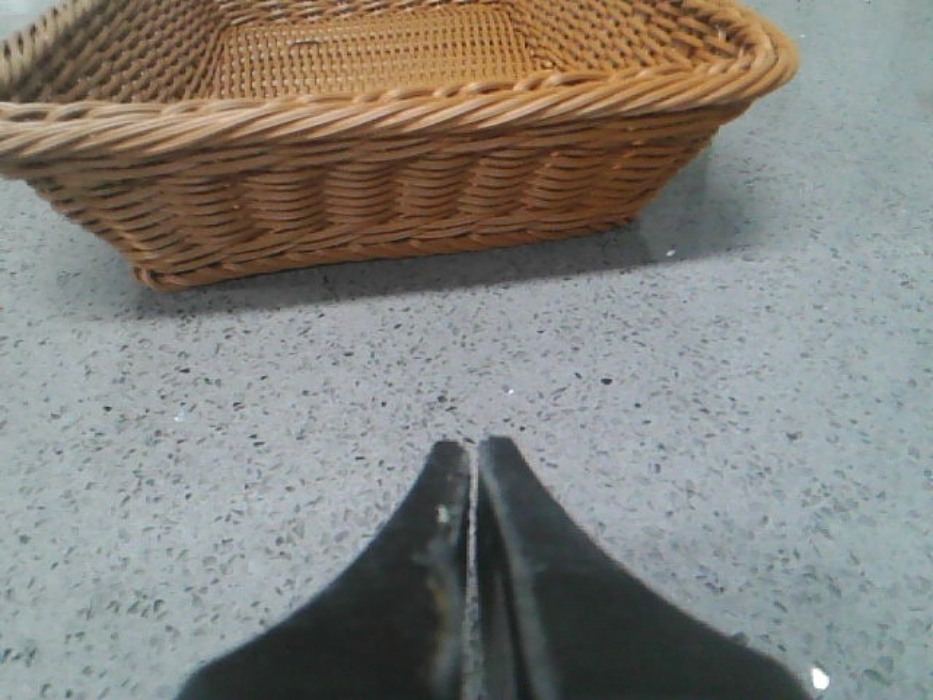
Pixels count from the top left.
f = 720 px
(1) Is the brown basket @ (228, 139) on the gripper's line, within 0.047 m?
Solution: nope
